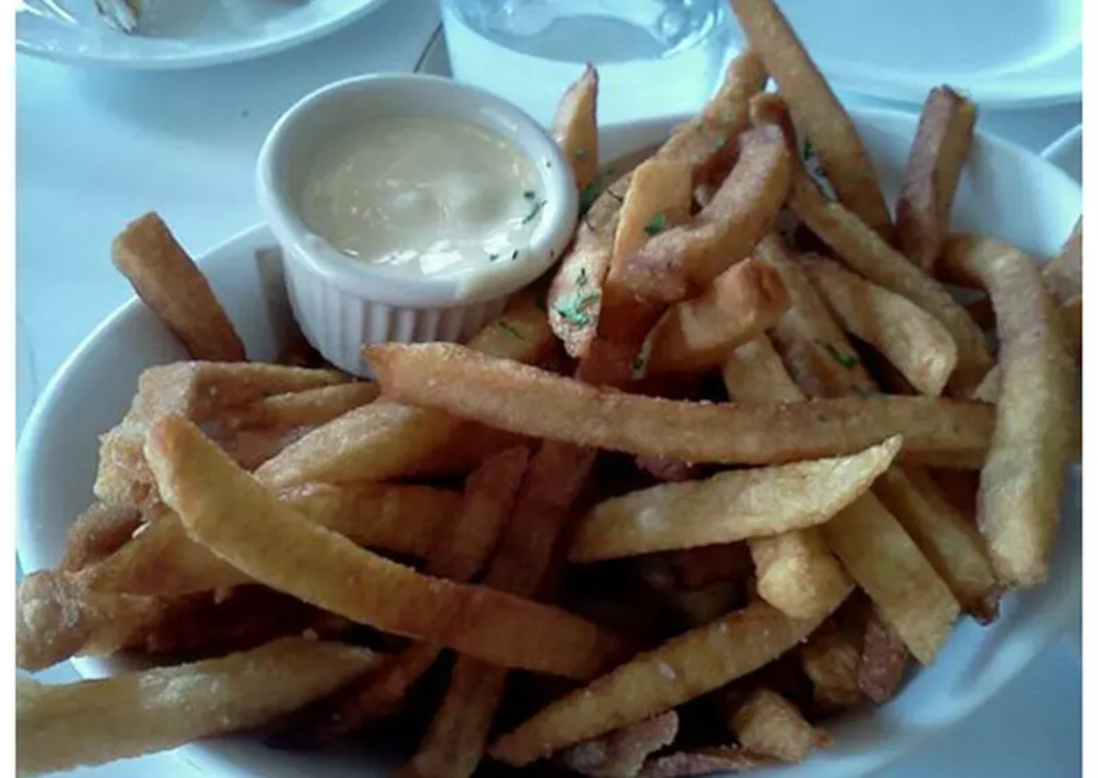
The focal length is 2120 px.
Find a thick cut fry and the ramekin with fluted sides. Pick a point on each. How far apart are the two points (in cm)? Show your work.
Thick cut fry: at (677, 418), depth: about 37.5 cm
Ramekin with fluted sides: at (384, 290), depth: about 42.4 cm
Offset in the image plane: about 6.1 cm
Depth offset = 42.4 - 37.5 = 4.9 cm
Total distance = sqrt(offset in the image plane^2 + depth offset^2) = sqrt(6.1^2 + 4.9^2) = 7.8 cm
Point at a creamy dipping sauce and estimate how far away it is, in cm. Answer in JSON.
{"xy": [423, 196], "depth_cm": 44.4}
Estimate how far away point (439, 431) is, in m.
0.384
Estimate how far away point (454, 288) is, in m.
0.423
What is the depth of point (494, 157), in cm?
45.6
